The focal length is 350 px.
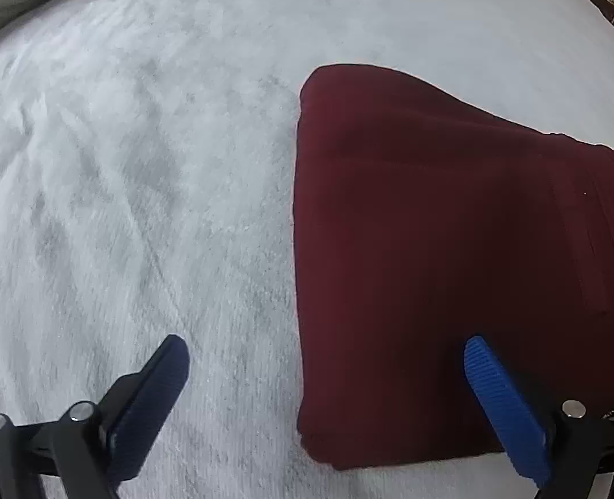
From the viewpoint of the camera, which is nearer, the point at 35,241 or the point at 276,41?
the point at 35,241

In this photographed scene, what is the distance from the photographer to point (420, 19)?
0.326 metres

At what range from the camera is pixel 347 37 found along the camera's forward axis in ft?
0.945

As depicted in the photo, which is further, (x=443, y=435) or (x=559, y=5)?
(x=559, y=5)

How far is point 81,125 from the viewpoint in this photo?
20.7cm

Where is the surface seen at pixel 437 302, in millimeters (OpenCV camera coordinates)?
(51, 21, 131)

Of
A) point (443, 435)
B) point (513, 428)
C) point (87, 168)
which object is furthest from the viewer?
point (87, 168)

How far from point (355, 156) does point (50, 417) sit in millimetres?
199

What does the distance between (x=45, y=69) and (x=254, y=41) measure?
209mm

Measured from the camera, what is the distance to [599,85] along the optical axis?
31.4cm

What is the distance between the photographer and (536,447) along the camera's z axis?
2.37 inches

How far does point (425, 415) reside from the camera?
0.120 m

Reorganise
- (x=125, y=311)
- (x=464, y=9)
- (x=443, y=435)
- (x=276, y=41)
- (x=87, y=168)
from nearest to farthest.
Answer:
(x=443, y=435) < (x=125, y=311) < (x=87, y=168) < (x=276, y=41) < (x=464, y=9)

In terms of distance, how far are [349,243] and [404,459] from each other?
9.4 centimetres

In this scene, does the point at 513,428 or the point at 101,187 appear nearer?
the point at 513,428

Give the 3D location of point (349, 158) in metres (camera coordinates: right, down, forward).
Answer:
(0.020, -0.043, 0.161)

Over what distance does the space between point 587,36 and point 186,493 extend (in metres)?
0.803

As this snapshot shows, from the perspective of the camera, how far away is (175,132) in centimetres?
21.2

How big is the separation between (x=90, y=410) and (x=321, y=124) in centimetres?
16.3

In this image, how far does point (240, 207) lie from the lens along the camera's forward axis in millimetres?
190

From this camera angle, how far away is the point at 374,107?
17.3 centimetres

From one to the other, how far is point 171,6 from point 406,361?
39.1 cm

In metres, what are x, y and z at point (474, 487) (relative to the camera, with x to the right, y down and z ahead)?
(0.079, 0.117, 0.128)
